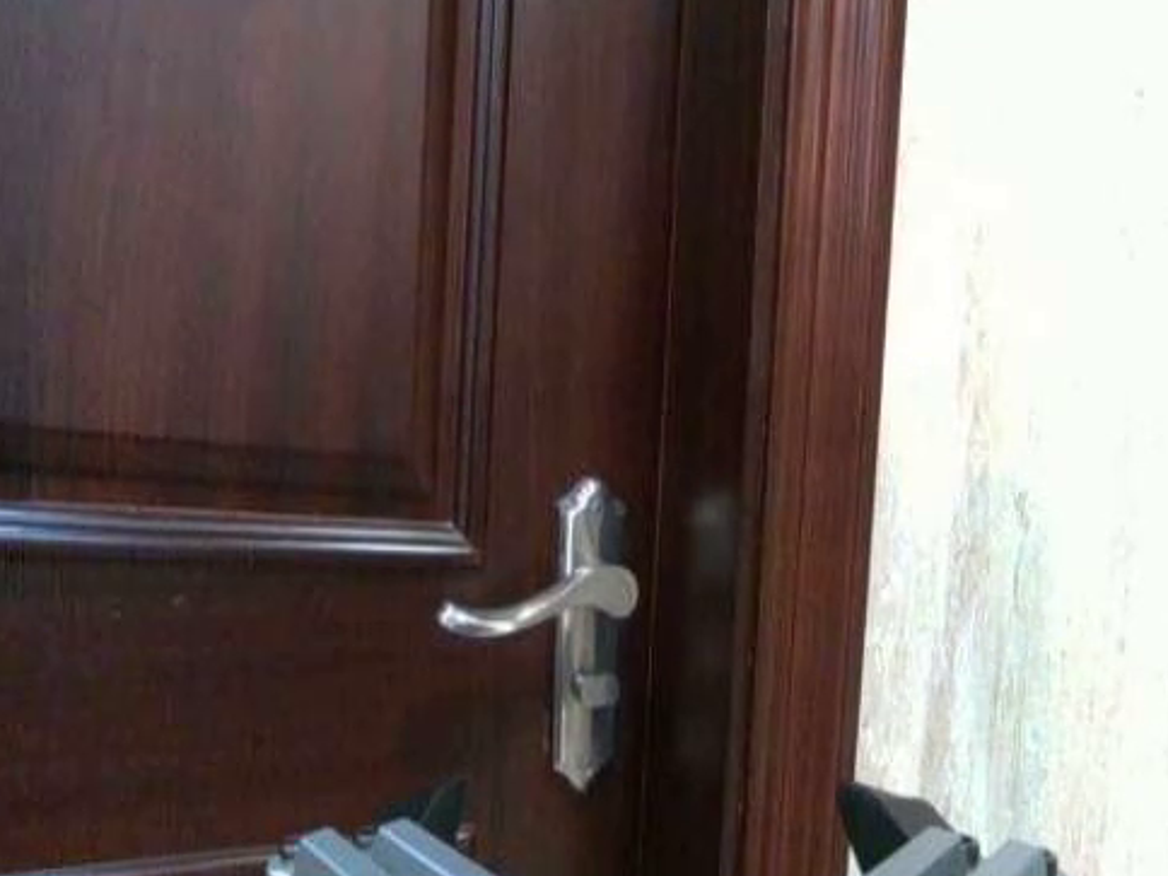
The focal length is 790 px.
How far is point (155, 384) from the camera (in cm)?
40.2
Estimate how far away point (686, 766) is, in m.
0.48
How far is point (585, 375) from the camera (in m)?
0.49
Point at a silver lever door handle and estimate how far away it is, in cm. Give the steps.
Location: (606, 590)
Opposite edges: (437, 618), (635, 588)
Size in the image = √((635 - 437)² + (618 - 588)²) = 200 px
Real size ≈ 11.7 cm
Depth = focal length · real size / size in the image = 790 · 11.7 / 200 = 46.2 cm
